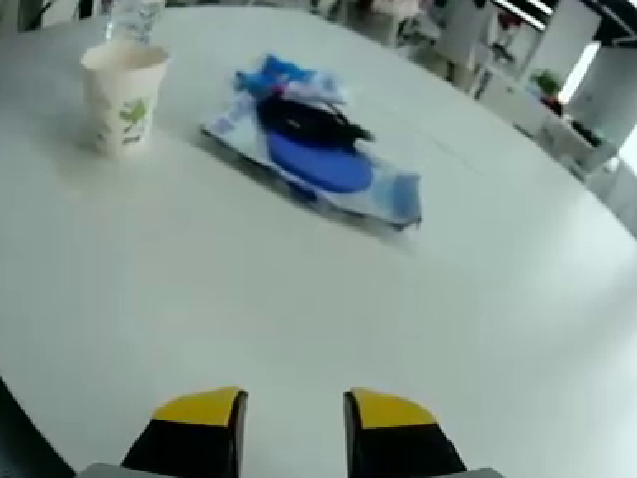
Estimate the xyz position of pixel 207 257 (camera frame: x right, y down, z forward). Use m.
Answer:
(-0.071, 0.013, 0.216)

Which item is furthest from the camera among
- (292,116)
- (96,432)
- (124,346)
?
(292,116)

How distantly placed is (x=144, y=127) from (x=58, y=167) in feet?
0.258

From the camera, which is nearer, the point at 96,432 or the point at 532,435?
the point at 96,432

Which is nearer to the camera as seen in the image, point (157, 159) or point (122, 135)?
point (122, 135)

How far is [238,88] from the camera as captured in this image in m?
0.406

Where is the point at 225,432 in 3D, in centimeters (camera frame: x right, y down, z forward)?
(-2.3, 5.0, 7.7)

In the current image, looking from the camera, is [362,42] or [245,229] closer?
[245,229]

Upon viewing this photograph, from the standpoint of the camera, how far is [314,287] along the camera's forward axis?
233 millimetres

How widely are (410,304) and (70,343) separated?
0.226 m

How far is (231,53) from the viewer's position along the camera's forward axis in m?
0.494

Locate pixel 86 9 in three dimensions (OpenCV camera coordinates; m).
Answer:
(-0.504, -0.512, 0.521)

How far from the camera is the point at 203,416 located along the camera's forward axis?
82 mm

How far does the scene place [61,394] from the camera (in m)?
0.123

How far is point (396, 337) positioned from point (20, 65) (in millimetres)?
533

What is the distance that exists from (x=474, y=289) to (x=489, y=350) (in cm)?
6.4

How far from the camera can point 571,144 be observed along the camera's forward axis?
264.0cm

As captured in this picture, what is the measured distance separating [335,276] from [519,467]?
205 millimetres

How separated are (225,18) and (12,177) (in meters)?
0.655

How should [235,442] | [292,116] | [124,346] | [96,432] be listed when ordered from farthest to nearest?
[292,116] → [124,346] → [96,432] → [235,442]

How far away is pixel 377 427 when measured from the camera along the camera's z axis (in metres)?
0.083

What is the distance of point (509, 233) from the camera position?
404 mm

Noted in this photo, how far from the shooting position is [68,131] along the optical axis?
244 mm
